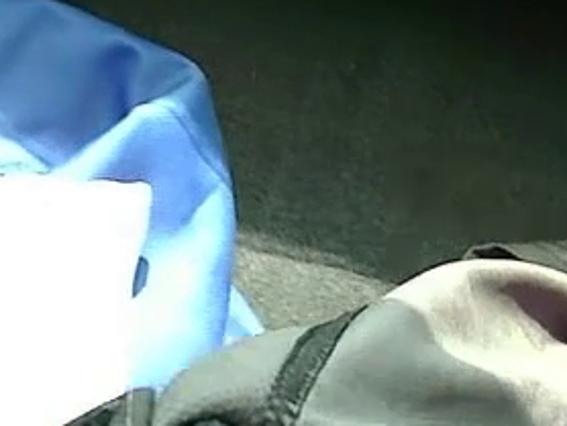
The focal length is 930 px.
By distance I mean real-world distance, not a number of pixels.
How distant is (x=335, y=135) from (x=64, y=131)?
101mm

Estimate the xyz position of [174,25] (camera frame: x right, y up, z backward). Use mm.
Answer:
(-42, 72, -364)

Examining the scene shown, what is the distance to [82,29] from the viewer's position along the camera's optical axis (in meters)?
0.317

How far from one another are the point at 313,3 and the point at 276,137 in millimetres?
58

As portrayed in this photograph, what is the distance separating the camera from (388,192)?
344mm

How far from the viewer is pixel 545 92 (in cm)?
35.9

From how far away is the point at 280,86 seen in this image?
357mm

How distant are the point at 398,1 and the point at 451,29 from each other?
0.023 meters

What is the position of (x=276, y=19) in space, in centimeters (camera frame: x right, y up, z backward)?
(-0.3, 7.4, -36.6)

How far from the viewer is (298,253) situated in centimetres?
33.5

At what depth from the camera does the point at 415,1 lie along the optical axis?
0.370 meters

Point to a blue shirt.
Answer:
(49, 100)

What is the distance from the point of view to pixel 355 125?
35.3cm

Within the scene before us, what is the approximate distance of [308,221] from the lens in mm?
339

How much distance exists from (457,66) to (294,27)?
0.209ft
